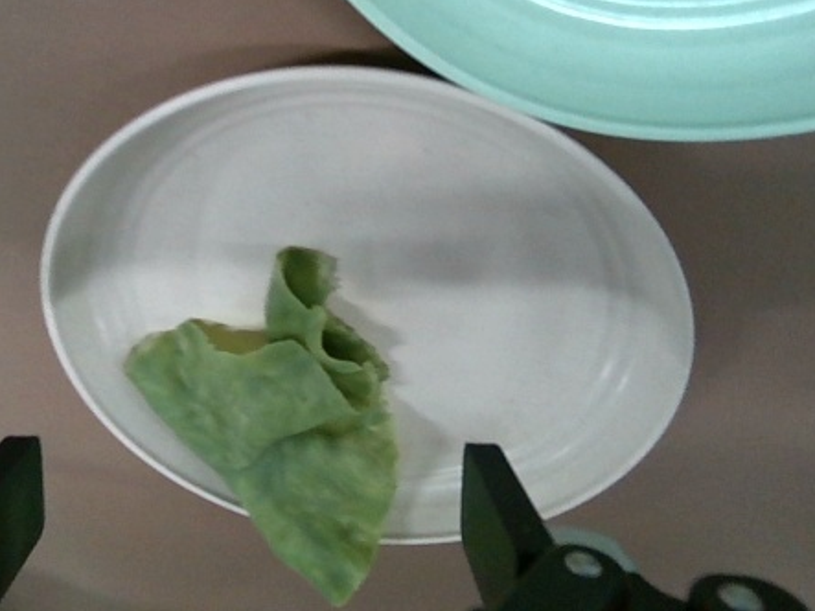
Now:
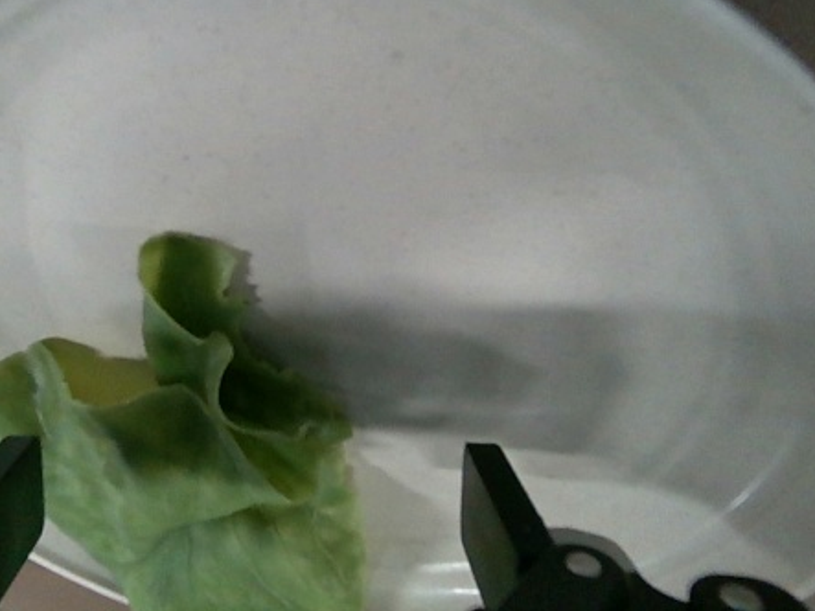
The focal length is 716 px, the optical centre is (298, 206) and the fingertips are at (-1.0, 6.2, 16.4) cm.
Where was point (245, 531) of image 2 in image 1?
[320, 443]
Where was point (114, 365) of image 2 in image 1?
[240, 333]
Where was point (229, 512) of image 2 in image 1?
[314, 426]
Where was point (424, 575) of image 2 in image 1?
[432, 475]
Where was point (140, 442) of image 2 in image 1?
[263, 379]
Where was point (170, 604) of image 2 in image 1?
[268, 496]
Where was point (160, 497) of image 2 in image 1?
[273, 415]
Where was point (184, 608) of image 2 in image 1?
[278, 499]
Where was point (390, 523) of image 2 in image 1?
[412, 438]
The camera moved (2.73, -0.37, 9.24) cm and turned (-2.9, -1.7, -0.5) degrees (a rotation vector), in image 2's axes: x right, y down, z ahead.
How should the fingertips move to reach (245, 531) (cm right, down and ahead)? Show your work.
Match in image 1: (320, 443)
Lens distortion: small
Without the rotation = (320, 443) rotated by (2.9, 1.7, 0.5) degrees = (339, 404)
Disparity in y = 404 - 531 = -127 px
Pixels from centre = 404 - 206 = 198 px
Depth = (focal length · move down - pixels from centre · move ahead) / disparity = (716 · (-0.37) - 198 · 9.24) / (-127) = (-264.92 - 1829.52) / (-127) = -2094.44 / (-127) = 16.5 cm
Right of the camera = (x - centre x) · depth / focal length = (245 - 298) · 16.5 / 716 = -1.2 cm
Down from the camera = (y - centre y) · depth / focal length = (531 - 206) · 16.5 / 716 = 7.5 cm
From the fingertips = (right, down, depth) - fingertips = (-1.2, 7.5, 16.5) - (-1.0, 6.2, 16.4) = (-0.2, 1.3, 0.1) cm
Would closing now pinch that exact spot? maybe
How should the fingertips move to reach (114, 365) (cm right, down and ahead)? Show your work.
Match in image 1: (240, 333)
Lens distortion: small
Without the rotation = (240, 333) rotated by (2.9, 1.7, 0.5) degrees = (261, 295)
Disparity in x = 261 - 114 = 147 px
Pixels from centre = 261 - 298 = -37 px
Depth = (focal length · move right - pixels from centre · move ahead) / disparity = (716 · 2.73 - (-37) · 9.24) / 147 = (1954.68 - (-341.88)) / 147 = 2296.56 / 147 = 15.6 cm
Right of the camera = (x - centre x) · depth / focal length = (114 - 298) · 15.6 / 716 = -4.0 cm
Down from the camera = (y - centre y) · depth / focal length = (365 - 206) · 15.6 / 716 = 3.5 cm
From the fingertips = (right, down, depth) - fingertips = (-4.0, 3.5, 15.6) - (-1.0, 6.2, 16.4) = (-3.0, -2.7, -0.8) cm
Would closing now pinch that exact spot? no
